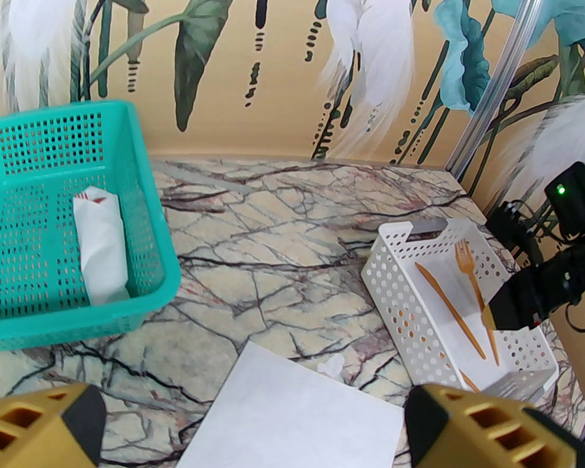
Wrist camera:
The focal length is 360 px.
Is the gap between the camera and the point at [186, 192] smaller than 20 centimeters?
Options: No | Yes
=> No
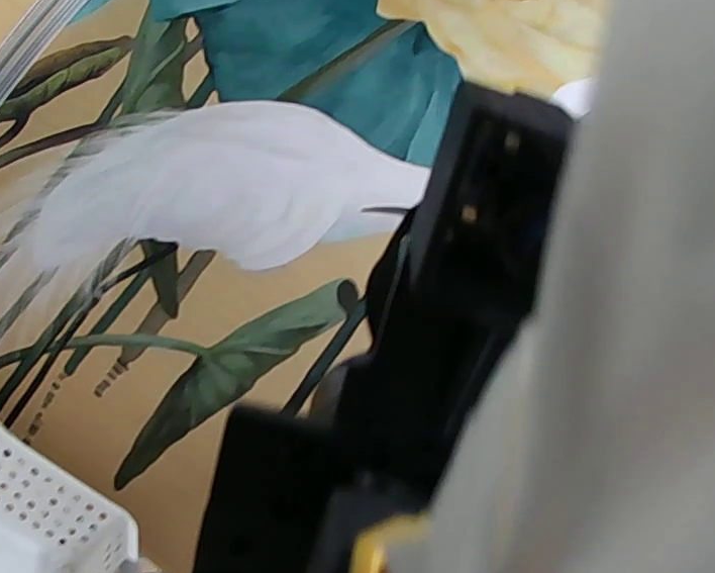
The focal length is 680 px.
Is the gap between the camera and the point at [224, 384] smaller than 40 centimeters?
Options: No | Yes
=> No
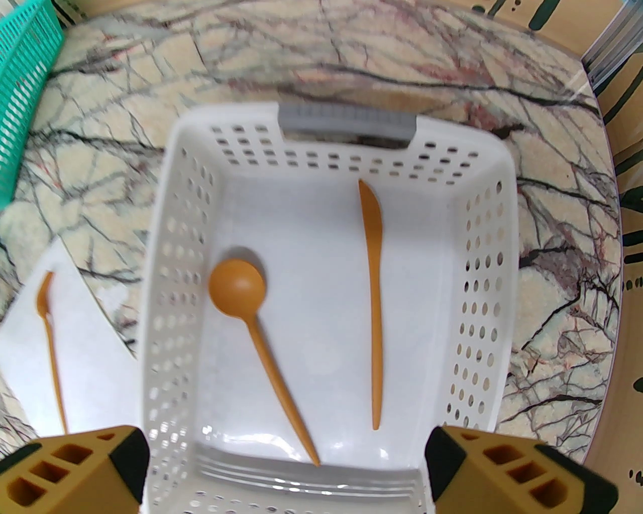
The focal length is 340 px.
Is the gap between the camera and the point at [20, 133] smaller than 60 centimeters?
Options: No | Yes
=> Yes
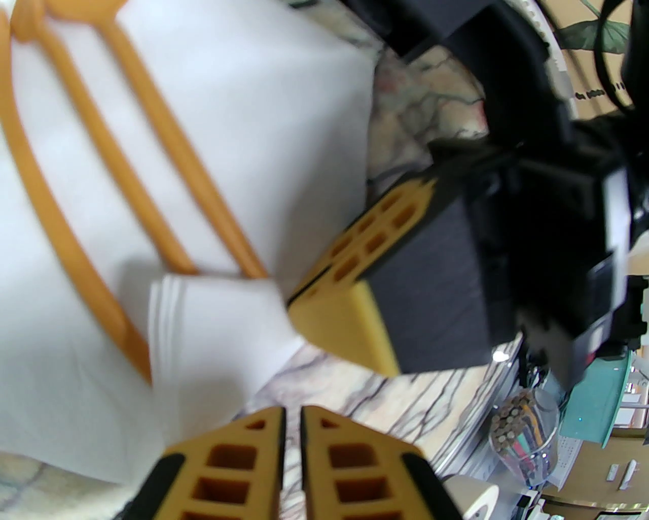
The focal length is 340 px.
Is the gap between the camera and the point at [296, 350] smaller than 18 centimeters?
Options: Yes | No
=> Yes
